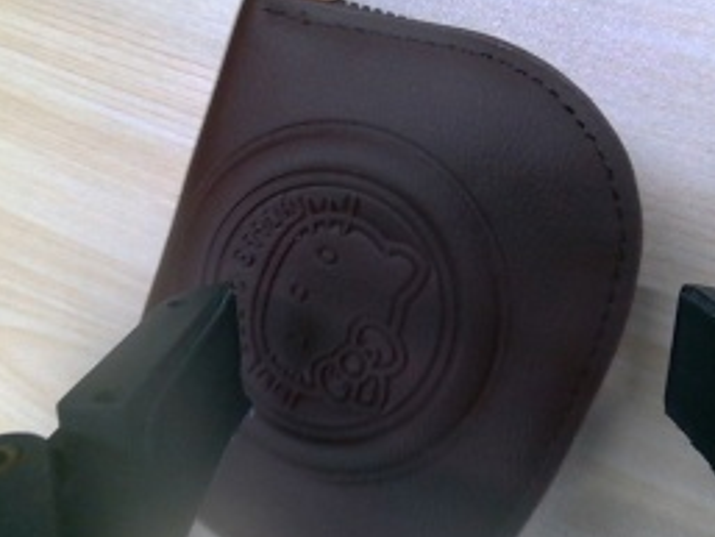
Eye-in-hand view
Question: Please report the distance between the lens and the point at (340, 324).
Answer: 10.7cm

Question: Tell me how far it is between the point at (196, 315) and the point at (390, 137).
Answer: 4.3cm

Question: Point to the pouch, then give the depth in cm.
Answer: (410, 293), 10.3cm

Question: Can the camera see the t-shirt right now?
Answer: no

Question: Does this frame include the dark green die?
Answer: no

